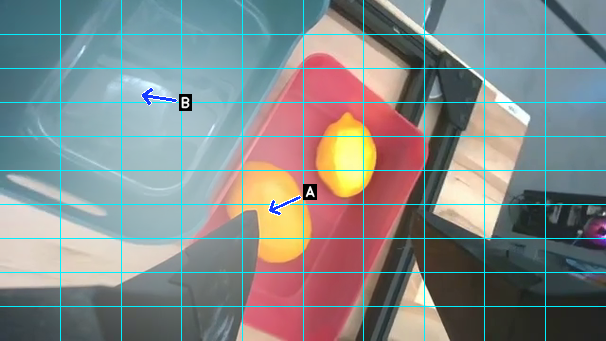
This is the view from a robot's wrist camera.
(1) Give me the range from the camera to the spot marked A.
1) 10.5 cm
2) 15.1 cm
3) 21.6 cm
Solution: 3) 21.6 cm
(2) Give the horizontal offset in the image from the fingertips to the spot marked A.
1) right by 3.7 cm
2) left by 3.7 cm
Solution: 2) left by 3.7 cm
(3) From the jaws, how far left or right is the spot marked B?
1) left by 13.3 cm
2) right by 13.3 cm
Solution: 1) left by 13.3 cm
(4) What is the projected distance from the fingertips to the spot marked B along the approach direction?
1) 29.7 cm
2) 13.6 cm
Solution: 2) 13.6 cm
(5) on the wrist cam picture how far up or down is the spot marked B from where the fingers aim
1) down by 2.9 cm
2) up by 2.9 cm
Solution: 2) up by 2.9 cm
